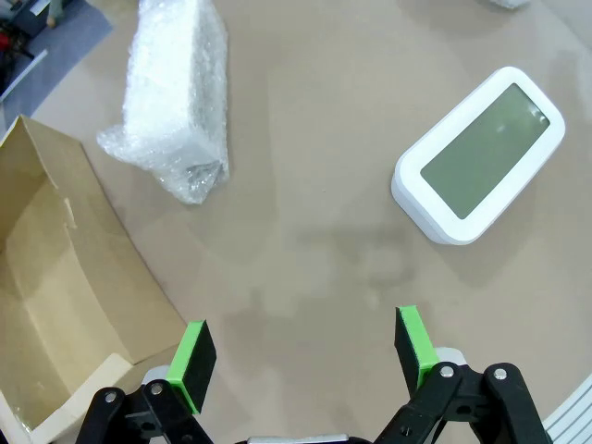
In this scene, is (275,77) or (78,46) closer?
(275,77)

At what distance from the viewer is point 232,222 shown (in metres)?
0.26

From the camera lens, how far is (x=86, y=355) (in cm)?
27.0

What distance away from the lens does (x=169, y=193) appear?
0.895 feet

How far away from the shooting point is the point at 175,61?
0.20 m

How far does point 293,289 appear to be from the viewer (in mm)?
248

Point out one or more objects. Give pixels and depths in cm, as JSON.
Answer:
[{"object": "clock", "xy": [480, 155], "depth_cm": 19.2}, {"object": "cardboard box", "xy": [65, 296], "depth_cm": 28.1}]

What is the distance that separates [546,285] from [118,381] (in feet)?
1.04

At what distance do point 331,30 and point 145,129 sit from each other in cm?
18.5

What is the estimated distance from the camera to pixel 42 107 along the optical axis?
31.9cm

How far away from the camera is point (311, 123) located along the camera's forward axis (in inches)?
10.19

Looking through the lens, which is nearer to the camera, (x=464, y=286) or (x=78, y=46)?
(x=464, y=286)

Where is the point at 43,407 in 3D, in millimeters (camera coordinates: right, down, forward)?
(-255, 180, 228)

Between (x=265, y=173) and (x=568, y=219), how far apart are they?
25.8 cm

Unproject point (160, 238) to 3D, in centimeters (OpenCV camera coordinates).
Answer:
(-11.8, 0.9, 27.0)

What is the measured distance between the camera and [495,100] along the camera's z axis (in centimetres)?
19.4

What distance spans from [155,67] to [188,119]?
5.3cm

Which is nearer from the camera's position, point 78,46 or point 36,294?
point 36,294
